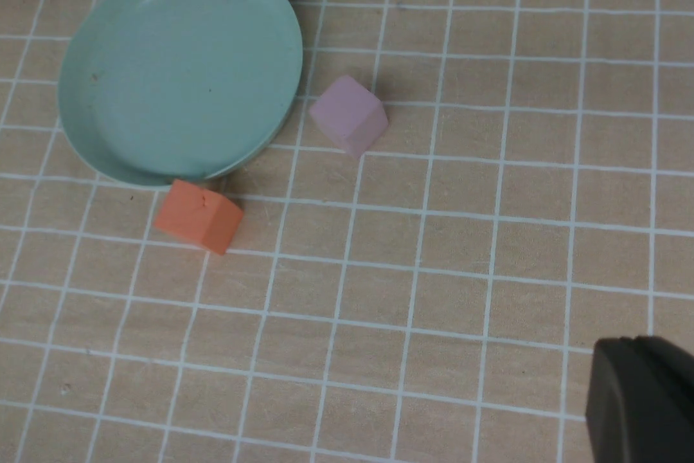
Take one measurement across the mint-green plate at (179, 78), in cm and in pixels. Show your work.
Physical size ≈ 18.2 cm
Edge pixels: (58, 93), (295, 93)
Size in pixels = 295 − 58 = 237 px
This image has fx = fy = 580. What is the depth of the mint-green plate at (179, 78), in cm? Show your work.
Distance = focal length × physical size ÷ size in pixels = 580 × 18.2 ÷ 237 = 44.5 cm
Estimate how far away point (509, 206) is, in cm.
38.2
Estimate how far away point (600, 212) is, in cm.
37.2
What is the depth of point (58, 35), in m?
0.47
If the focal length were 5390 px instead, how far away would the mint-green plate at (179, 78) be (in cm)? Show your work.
Distance = focal length × physical size ÷ size in pixels = 5390 × 18.2 ÷ 237 = 413.9 cm
